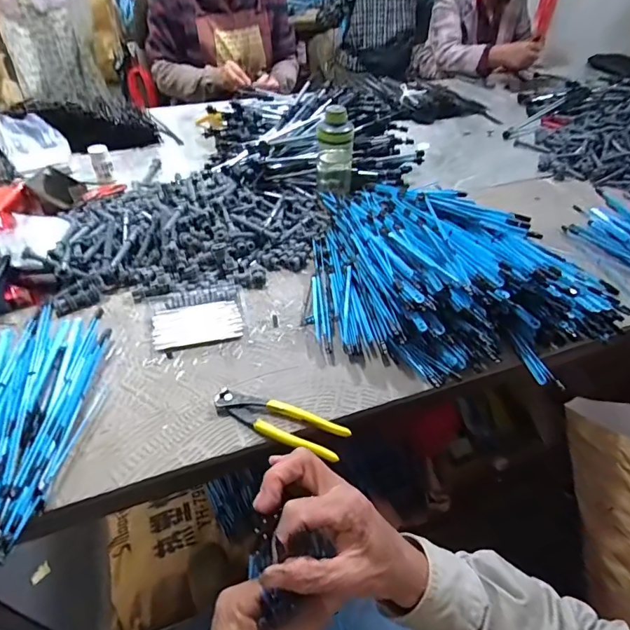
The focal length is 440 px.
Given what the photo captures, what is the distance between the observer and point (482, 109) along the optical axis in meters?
1.244

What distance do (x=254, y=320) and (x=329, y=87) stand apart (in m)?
0.580

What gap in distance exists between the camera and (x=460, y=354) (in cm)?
57.0

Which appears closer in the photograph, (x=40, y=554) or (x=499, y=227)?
(x=499, y=227)

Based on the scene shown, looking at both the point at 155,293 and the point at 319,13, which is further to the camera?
the point at 319,13

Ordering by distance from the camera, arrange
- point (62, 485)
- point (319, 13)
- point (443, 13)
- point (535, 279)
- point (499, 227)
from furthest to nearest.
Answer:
point (319, 13), point (443, 13), point (499, 227), point (535, 279), point (62, 485)

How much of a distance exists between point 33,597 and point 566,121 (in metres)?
1.748

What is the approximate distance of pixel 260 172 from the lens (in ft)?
2.833

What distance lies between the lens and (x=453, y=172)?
3.464 ft

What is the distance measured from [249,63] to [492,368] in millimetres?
1260

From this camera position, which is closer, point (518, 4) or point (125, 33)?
point (518, 4)

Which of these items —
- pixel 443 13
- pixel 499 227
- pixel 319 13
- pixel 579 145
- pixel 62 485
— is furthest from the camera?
pixel 319 13

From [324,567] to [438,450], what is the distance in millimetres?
862

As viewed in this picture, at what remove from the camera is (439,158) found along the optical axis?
110.9 centimetres

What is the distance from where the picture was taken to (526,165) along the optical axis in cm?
103.8

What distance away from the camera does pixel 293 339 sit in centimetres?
63.4

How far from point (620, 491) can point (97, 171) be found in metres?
1.137

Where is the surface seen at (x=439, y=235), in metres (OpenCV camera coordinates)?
(0.179, -0.112, 0.636)

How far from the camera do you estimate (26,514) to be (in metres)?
0.429

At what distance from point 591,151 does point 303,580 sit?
1.088 metres

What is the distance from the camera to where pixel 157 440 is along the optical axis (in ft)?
1.667

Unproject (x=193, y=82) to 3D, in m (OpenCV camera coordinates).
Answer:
(-0.367, -0.705, 1.408)

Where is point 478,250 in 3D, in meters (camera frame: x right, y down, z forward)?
(0.227, -0.088, 0.610)
